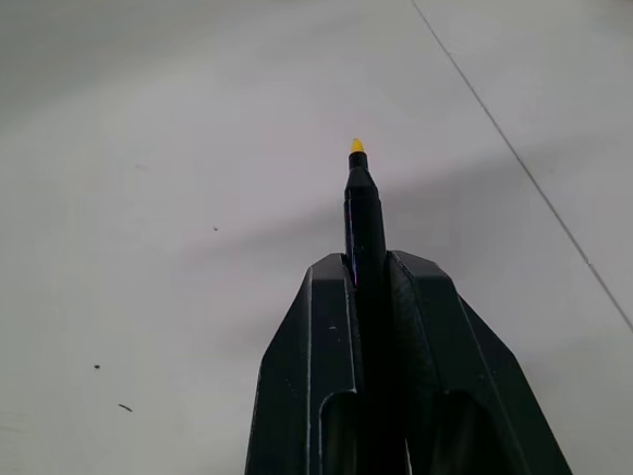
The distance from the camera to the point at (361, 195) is 101 mm.
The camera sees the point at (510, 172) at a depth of 236 mm.
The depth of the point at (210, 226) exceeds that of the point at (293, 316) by 136 mm.
